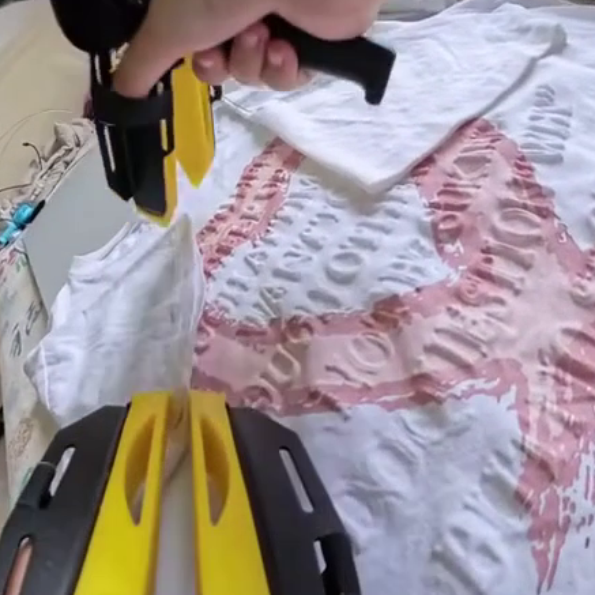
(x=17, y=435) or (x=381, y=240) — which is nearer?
(x=381, y=240)

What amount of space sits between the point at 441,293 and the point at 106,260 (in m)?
0.454

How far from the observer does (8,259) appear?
3.901 ft

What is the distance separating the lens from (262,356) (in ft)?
0.770

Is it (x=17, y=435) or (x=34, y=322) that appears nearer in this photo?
(x=17, y=435)

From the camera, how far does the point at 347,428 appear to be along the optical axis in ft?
0.582

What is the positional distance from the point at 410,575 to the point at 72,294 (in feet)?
1.742

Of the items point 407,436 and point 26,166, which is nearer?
point 407,436

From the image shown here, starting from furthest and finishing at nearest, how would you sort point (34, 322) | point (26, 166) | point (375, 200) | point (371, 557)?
point (26, 166) > point (34, 322) > point (375, 200) > point (371, 557)

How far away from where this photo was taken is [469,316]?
185mm

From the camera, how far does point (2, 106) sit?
1.695m

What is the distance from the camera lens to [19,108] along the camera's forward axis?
175.7 cm

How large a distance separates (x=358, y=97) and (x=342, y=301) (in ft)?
0.884

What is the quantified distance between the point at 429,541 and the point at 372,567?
2.6 cm

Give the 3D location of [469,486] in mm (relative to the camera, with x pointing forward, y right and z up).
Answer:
(138, 73, -69)

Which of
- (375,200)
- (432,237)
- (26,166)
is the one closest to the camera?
(432,237)

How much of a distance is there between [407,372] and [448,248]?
3.05 inches

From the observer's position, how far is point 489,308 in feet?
0.596

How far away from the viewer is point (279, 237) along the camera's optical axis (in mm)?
302

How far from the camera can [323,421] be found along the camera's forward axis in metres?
0.186

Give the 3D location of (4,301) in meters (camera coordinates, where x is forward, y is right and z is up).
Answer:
(0.893, -0.835, 0.027)

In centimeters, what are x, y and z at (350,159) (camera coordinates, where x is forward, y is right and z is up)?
(31.6, 4.7, 11.2)

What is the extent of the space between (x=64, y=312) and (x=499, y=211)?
0.486 m
